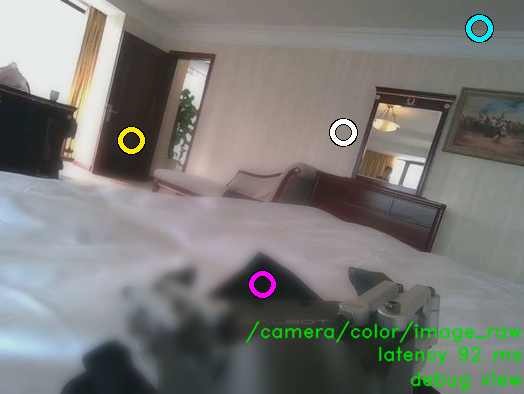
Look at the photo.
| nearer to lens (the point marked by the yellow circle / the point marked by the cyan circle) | the point marked by the cyan circle |
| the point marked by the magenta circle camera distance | 26 cm |
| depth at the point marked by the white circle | 355 cm |
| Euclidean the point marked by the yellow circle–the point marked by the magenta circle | 496 cm |
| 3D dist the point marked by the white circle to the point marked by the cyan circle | 150 cm |
